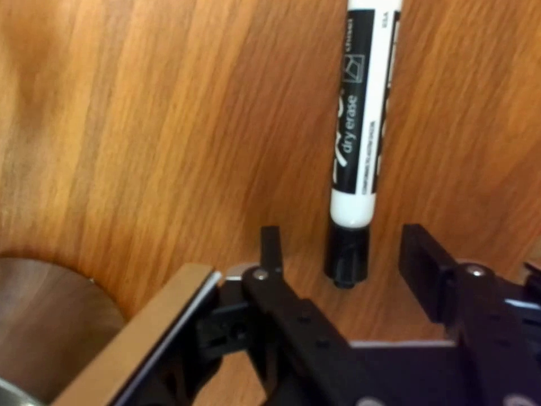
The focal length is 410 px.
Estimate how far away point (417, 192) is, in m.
0.171
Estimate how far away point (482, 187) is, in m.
0.173
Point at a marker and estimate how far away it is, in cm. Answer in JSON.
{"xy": [360, 124], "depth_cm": 15.0}
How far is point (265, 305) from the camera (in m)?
0.108
